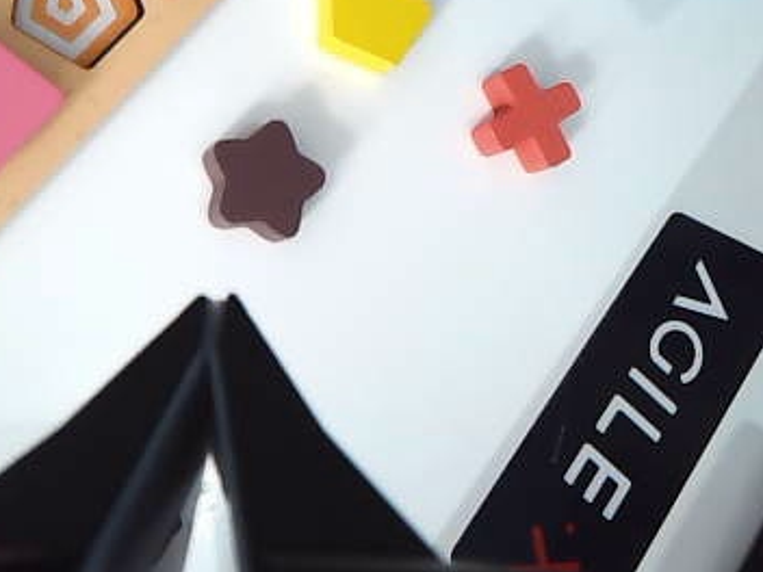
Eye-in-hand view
gripper aperture needed for the brown star at <261, 174>?
about 3.3 centimetres
